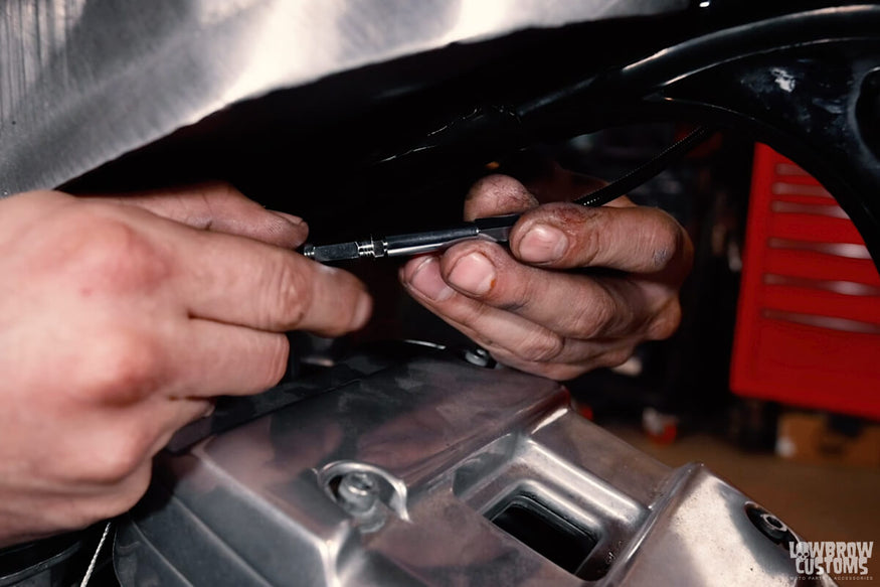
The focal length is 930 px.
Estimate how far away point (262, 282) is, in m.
0.241
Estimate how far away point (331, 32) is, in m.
0.205
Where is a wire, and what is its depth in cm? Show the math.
Position in the image: (646, 169)
Opposite edges: (580, 204), (714, 129)
Size in the image = √((714 − 580)² + (204 − 129)²) = 154 px
True size ≈ 5.2 cm
Distance from the camera = focal length × true size / size in the image = 930 × 5.2 / 154 = 31.4 cm
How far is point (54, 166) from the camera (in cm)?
23.2
